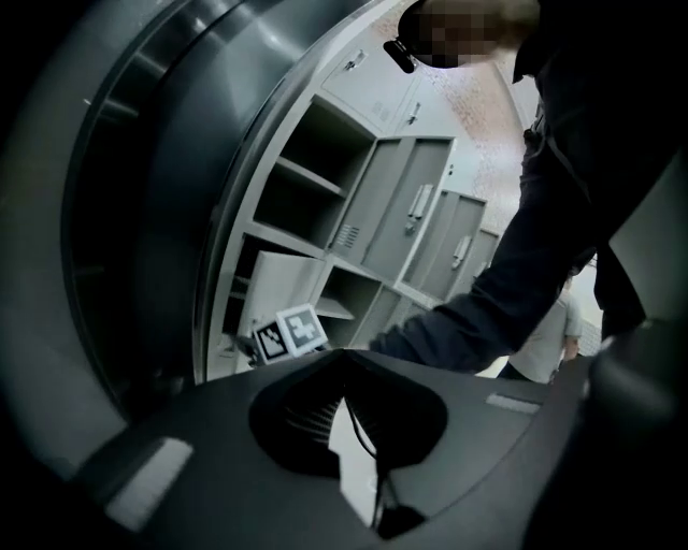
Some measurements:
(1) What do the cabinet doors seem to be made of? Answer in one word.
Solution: Metal
(2) How far off is the locker bank at column 409, row 204 from pixel column 395, row 300? No need to be exact. Don't use digits.
Solution: thirty-nine centimetres
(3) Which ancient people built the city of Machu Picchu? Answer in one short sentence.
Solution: The Inca built Machu Picchu.
(4) Distance of pixel column 440, row 285 from the lens? No need to be exact. Don't use digits.
Solution: fifty-four centimetres
(5) Can you tell me whether pixel column 221, row 298 or the locker bank at column 409, row 204 is closer to the camera?
Solution: the locker bank at column 409, row 204
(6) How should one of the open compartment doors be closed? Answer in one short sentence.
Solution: Push it gently on its hinge until it shuts, keeping fingers and sleeves clear of the edge.
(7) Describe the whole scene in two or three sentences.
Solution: A wide, curved view looks past dark gripper parts toward a row of pale grey lockers, some standing open. A person in dark clothing leans in from the right with an arm stretched across the view, and someone in a lighter top is partly visible behind. A cube with black-and-white patterns sits near the lower lockers.
(8) closest to cam between pixel column 395, row 300 and pixel column 418, row 174?
Solution: pixel column 418, row 174
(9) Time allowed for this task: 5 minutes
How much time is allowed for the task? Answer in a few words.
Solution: 5 minutes
